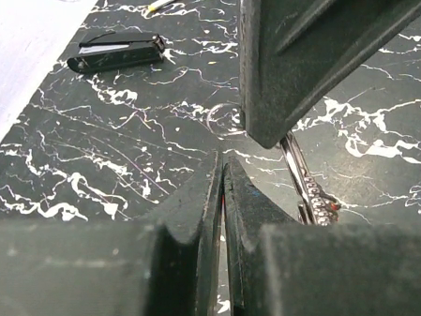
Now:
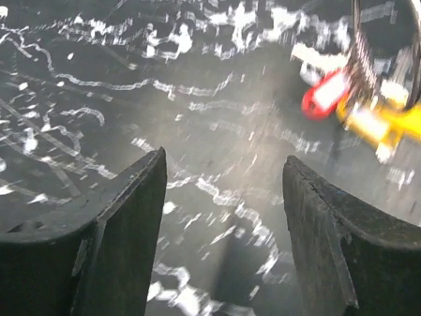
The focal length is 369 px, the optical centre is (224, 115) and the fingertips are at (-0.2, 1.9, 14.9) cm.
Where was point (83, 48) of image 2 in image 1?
[187, 123]
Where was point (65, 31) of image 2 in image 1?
[175, 111]
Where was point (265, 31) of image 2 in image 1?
[319, 117]
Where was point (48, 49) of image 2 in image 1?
[162, 123]
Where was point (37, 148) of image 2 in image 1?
[150, 194]
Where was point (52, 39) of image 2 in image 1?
[165, 116]
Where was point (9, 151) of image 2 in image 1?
[133, 194]
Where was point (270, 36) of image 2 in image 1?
[323, 119]
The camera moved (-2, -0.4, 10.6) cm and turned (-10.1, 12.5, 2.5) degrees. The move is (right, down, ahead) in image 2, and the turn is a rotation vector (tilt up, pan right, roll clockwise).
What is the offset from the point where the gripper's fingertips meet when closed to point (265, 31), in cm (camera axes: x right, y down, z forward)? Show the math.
In image 1: (319, 117)
Lens distortion: small
Corrected for the turn = (319, 117) rotated by (10.1, -12.5, -2.5) degrees = (236, 50)
Disparity in x = 236 - 265 = -29 px
Pixels from centre = 236 - 224 = 12 px
Depth = (focal length · move right - pixels from centre · move ahead) / disparity = (369 · (-2) - 12 · 10.6) / (-29) = (-738 - 127.2) / (-29) = -865.2 / (-29) = 29.8 cm
Right of the camera = (x - centre x) · depth / focal length = (265 - 224) · 29.8 / 369 = 3.3 cm
Down from the camera = (y - centre y) · depth / focal length = (31 - 115) · 29.8 / 369 = -6.8 cm
Offset = (right, down, depth) - fingertips = (3.3, -6.8, 29.8) - (-0.2, 1.9, 14.9) = (3.5, -8.7, 14.9) cm
Would the fingertips close on that exact spot? no
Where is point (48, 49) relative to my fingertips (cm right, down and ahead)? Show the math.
In image 1: (162, 123)
Lens distortion: small, but the parallax is too slight for a reliable depth
Estimated depth ≈ 32.9 cm
Right of the camera ≈ -15.9 cm
Down from the camera ≈ -5.9 cm
Offset = (right, down, depth) - fingertips = (-15.9, -5.9, 32.9) - (-0.2, 1.9, 14.9) = (-15.7, -7.8, 18.0) cm
Would the fingertips close on that exact spot? no
